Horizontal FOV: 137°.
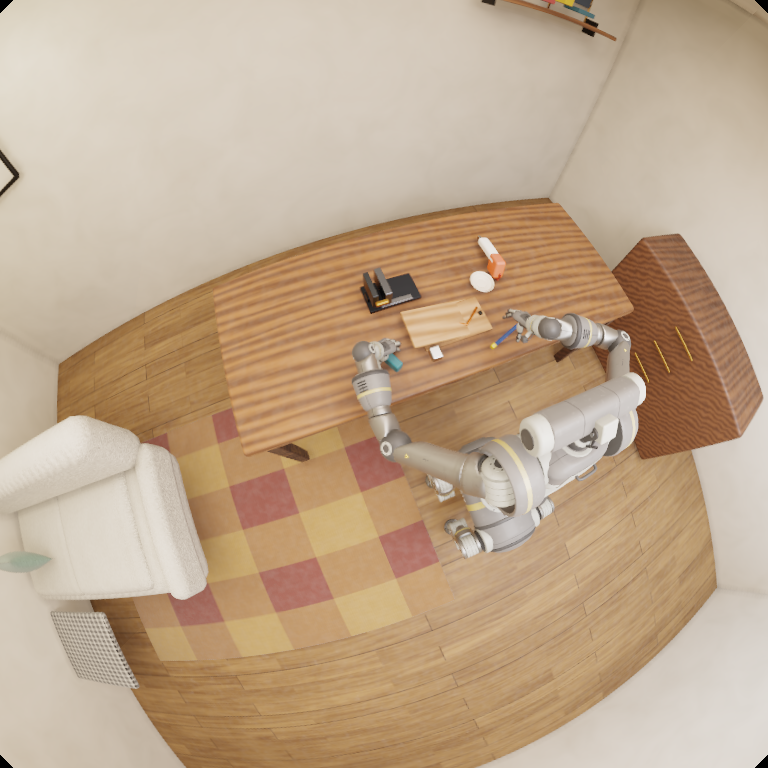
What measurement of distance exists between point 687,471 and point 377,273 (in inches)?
116.07

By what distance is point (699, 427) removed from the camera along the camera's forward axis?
4.139ft

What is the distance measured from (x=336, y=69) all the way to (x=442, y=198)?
1.450 m

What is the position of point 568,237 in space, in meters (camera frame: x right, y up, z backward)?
(1.021, 0.810, -1.450)

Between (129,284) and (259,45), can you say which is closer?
(259,45)

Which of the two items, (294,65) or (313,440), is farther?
(313,440)

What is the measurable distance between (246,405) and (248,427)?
8.5 cm

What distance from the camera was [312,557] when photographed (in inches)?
64.82

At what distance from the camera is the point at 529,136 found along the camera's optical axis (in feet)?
6.009

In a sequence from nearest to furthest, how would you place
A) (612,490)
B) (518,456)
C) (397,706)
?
(518,456), (397,706), (612,490)

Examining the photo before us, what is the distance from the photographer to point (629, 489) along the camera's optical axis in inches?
70.31

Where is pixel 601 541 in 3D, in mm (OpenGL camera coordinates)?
(1501, -1087, -1679)

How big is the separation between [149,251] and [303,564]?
2263 millimetres

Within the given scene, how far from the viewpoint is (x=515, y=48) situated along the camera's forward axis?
1.068 metres

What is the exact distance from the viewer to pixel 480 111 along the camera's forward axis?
1.557m

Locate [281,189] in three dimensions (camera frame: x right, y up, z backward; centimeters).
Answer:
(-66.3, 125.8, -174.7)

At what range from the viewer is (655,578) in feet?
5.095

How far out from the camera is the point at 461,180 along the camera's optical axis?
7.164ft

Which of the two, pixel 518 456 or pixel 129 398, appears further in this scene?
pixel 129 398

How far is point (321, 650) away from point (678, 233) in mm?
3593

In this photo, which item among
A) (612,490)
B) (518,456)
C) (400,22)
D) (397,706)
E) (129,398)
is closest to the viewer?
(518,456)

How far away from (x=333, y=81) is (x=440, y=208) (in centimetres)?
149.9

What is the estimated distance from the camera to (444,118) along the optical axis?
5.166 feet
